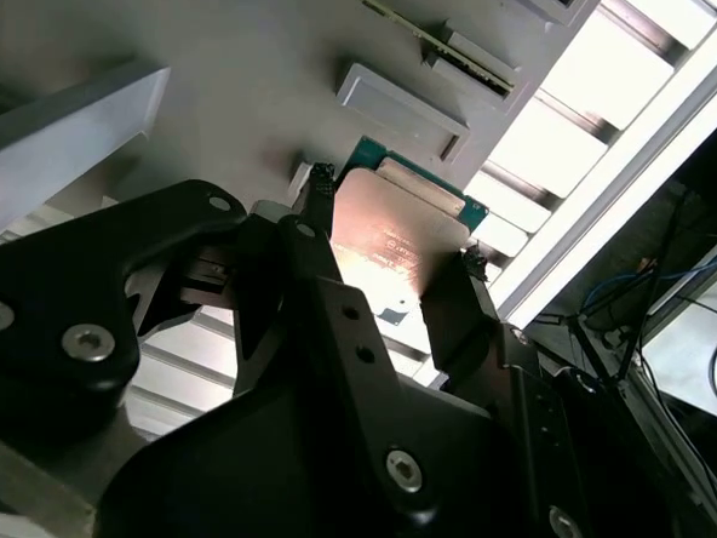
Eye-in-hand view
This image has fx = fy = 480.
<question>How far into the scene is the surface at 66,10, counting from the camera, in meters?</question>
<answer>Around 0.191 meters.</answer>
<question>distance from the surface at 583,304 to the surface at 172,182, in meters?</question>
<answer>Around 1.306 meters.</answer>
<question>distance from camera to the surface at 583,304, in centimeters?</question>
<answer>Around 132.0 centimeters.</answer>
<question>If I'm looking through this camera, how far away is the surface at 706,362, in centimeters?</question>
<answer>Around 125.4 centimeters.</answer>
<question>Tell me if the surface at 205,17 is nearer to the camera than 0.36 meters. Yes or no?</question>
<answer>Yes.</answer>
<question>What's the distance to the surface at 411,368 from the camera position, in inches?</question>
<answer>Around 12.0 inches.</answer>
